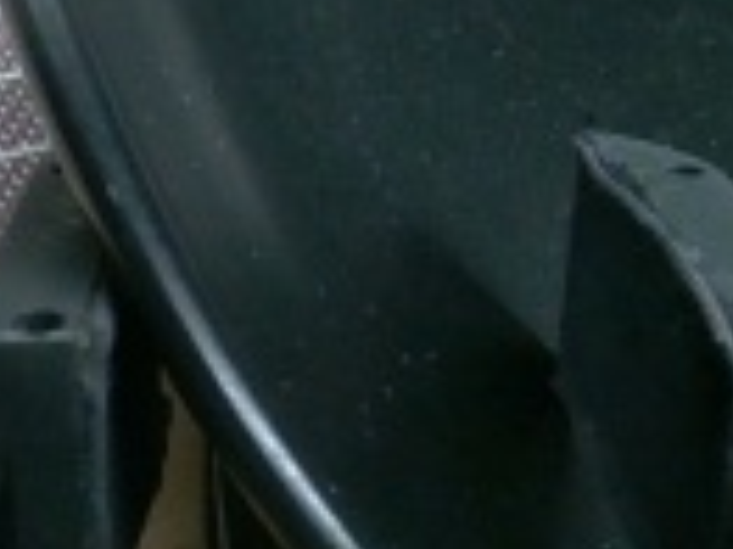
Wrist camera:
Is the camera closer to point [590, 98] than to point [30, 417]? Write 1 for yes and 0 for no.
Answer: 0
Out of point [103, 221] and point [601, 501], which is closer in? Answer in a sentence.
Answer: That would be point [103, 221].
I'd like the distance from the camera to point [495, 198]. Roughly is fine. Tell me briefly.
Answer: Somewhere near 13 centimetres.
